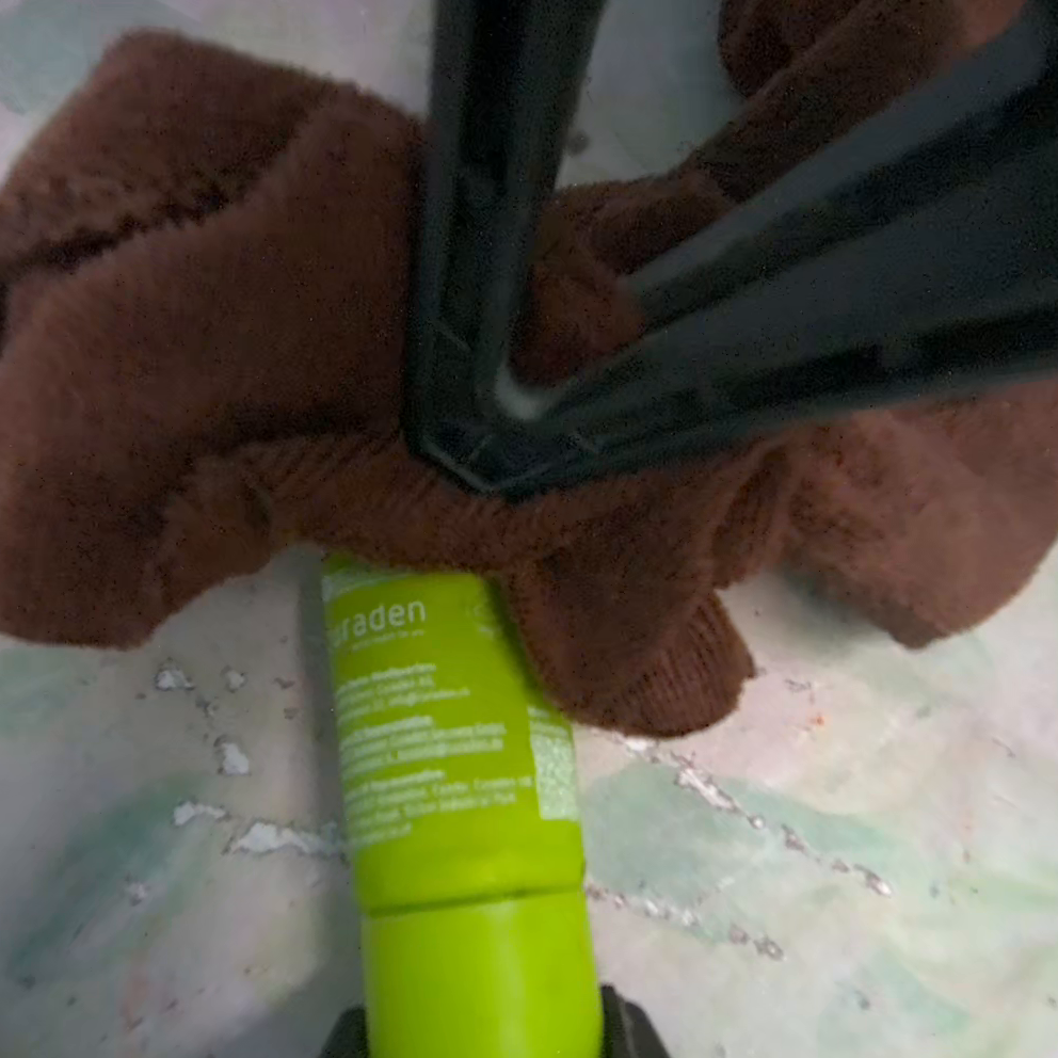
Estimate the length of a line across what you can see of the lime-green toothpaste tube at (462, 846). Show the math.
Real size ~ 2.8 cm
Edge pixels: (352, 858), (580, 835)
Size in pixels = sqrt((580 - 352)**2 + (858 - 835)**2) = 229 px
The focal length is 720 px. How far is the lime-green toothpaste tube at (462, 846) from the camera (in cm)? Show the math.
Depth = focal length * real size / size in pixels = 720 * 2.8 / 229 = 8.8 cm
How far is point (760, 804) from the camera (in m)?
0.107
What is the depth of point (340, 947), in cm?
10.2
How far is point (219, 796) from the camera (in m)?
0.106
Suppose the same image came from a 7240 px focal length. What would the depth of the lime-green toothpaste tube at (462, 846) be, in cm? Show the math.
Depth = focal length * real size / size in pixels = 7240 * 2.8 / 229 = 88.5 cm
